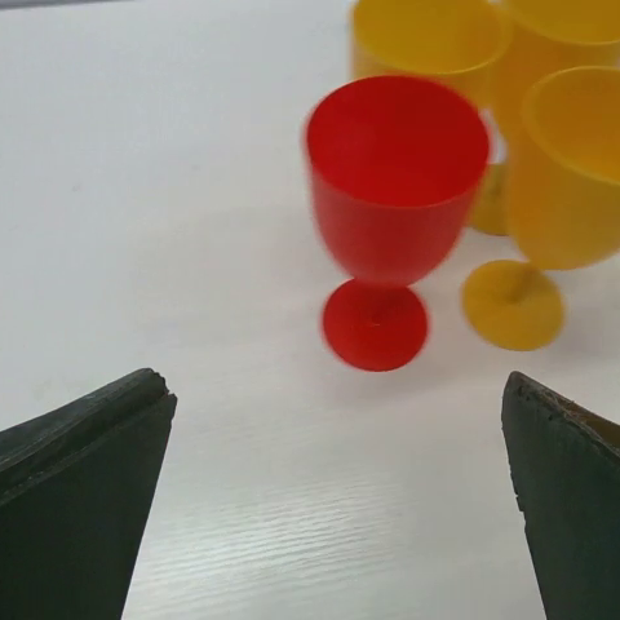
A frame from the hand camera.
Question: How far must the jaws travel forward to reach the level of the red cup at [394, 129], in mm? Reply in plain English.
Answer: The forward offset of the red cup from the gripper's fingertips along the approach axis is 166 millimeters.

Question: If I wanted my jaws lined up with the red cup, how far would I slide sideways, in mm? Reply in plain English.
Answer: Measured sideways from the fingers, the position of the red cup is 24 millimeters right.

